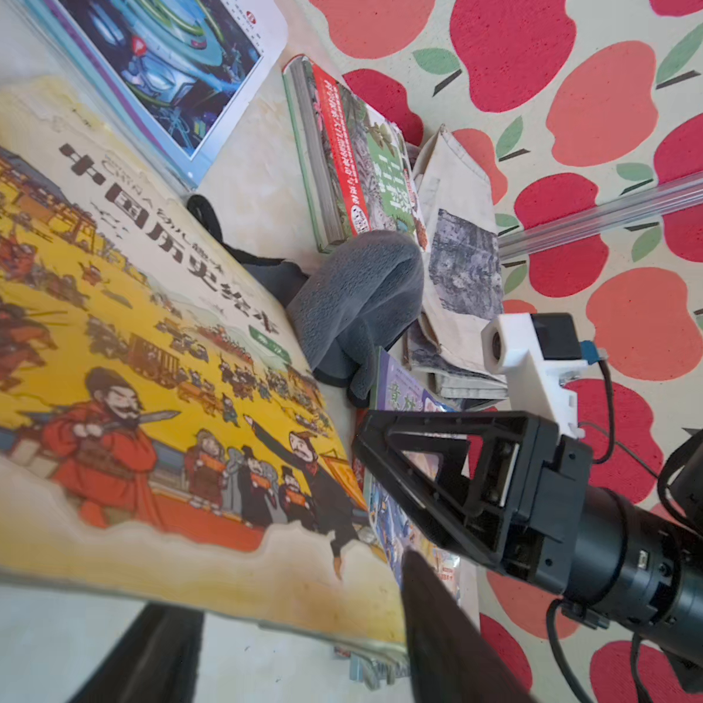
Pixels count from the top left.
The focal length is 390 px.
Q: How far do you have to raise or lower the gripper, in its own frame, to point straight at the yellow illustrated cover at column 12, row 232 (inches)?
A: 2.2 in up
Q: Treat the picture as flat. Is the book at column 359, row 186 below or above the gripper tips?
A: above
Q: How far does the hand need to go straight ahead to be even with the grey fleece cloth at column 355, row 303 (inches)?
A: 8.0 in
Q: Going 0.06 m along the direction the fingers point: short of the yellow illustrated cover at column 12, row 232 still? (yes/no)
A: yes
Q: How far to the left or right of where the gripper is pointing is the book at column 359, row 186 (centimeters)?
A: 6.1 cm to the right
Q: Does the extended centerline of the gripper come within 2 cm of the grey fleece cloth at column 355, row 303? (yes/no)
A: no
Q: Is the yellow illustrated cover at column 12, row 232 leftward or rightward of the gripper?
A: left
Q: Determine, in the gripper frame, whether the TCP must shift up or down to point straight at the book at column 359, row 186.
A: up
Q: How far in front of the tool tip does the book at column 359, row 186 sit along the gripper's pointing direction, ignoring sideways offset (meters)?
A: 0.389 m
